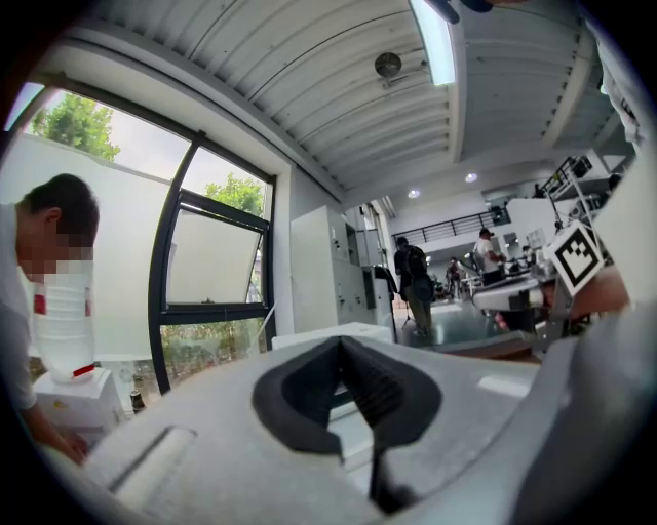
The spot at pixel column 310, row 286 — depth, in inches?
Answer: About 45.8 inches
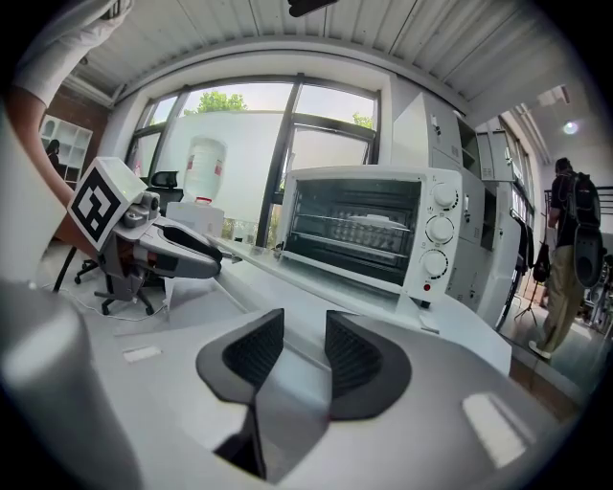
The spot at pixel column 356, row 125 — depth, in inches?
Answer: About 46.8 inches
